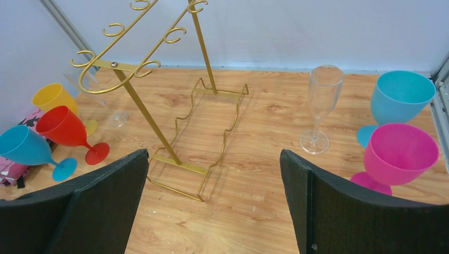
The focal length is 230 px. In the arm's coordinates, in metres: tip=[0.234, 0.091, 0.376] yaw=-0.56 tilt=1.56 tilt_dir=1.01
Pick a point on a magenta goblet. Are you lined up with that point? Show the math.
Magenta goblet: at (403, 153)
Spot straight below the gripper: below the image
Offset right in the image ~ 0.264 m
Offset up in the image ~ 0.124 m
Image right, in the arm's axes = (cos(yaw), sin(yaw)) = (cos(-0.56), sin(-0.56)) = (0.847, -0.531)
Image up, in the arm's axes = (-sin(yaw), cos(yaw)) = (0.531, 0.847)
Move = offset right * image right + offset up * image up = 0.264 * (0.847, -0.531) + 0.124 * (0.531, 0.847) = (0.289, -0.035) m
New position = tip + move = (0.234, 0.091) + (0.289, -0.035) = (0.523, 0.056) m
Distance to move = sqrt(0.289**2 + (-0.035)**2) = 0.291 m
Lined up (within 0.02 m)? 0.291 >= 0.02, so no
